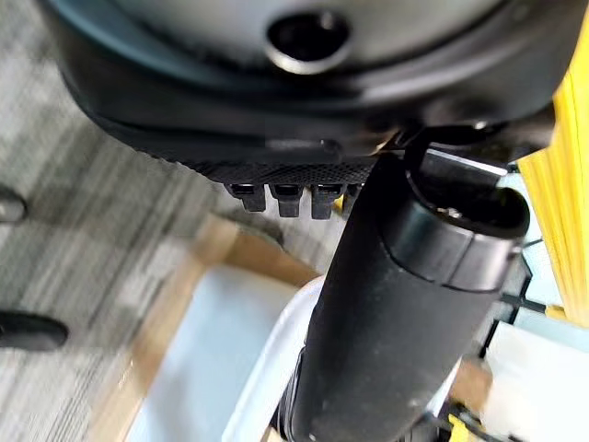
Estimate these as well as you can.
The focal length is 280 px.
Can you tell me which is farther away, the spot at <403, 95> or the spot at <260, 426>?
The spot at <260, 426>.
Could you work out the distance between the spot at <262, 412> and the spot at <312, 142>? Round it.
Just about 12 inches.
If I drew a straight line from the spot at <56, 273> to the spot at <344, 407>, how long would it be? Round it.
It's about 25 inches.
